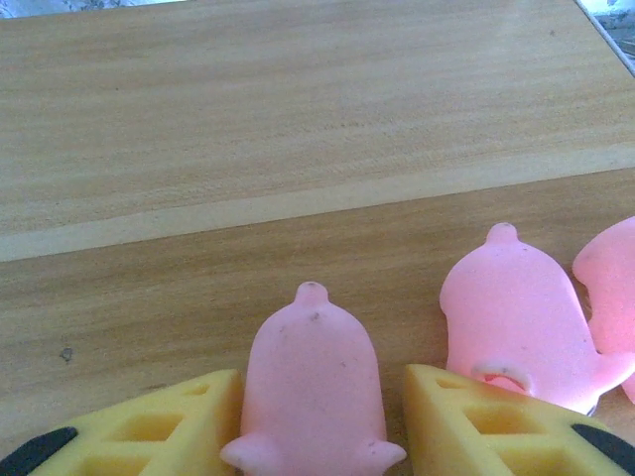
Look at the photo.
- With sorted(objs, key=lambda o: -o.x), would the pink toy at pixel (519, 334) appear after or before a detection at the image's centre column?
- Before.
- After the wrist spins the camera 180 degrees about its viewing axis, where does the pink pig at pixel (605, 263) appear, left or right?
- Left.
